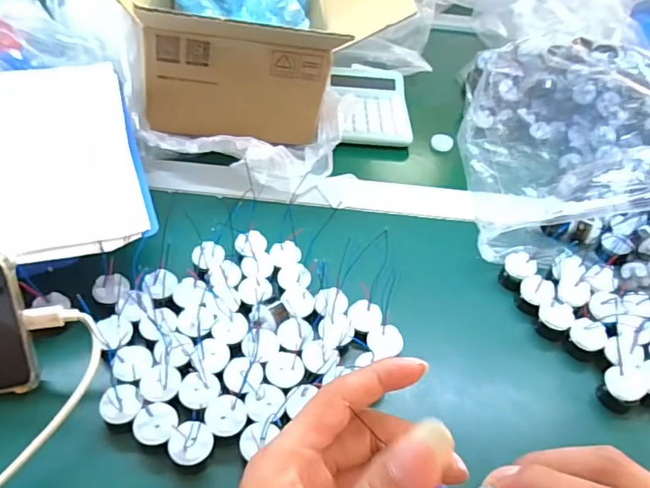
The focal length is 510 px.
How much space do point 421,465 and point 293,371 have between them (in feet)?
0.47

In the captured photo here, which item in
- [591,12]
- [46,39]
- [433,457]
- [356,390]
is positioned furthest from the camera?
[591,12]

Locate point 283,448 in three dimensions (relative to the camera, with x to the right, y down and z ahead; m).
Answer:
(-0.016, 0.078, 0.194)

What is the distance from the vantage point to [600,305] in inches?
13.37

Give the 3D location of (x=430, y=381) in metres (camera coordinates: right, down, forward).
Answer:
(0.064, 0.083, 0.310)

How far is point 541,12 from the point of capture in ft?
2.02

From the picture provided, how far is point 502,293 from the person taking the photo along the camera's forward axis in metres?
0.36

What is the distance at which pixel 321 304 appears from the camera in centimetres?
32.9

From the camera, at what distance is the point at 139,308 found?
31.5 cm

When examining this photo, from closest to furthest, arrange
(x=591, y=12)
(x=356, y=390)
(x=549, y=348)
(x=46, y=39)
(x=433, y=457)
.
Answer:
(x=433, y=457) → (x=356, y=390) → (x=549, y=348) → (x=46, y=39) → (x=591, y=12)

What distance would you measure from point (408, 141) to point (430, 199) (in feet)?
0.34

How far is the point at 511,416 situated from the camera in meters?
0.30

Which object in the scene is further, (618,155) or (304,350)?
(618,155)

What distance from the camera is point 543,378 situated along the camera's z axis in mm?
319

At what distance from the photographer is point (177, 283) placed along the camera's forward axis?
333 mm

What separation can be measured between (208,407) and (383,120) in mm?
342

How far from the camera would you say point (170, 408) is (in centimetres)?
27.3

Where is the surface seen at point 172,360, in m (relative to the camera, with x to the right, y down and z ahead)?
(-0.088, 0.067, 0.292)

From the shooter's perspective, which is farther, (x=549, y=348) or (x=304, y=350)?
(x=549, y=348)

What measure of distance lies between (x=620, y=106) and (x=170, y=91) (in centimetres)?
42.1

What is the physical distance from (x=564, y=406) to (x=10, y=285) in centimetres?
32.4

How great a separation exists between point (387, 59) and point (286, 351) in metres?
0.42

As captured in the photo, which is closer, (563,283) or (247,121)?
(563,283)
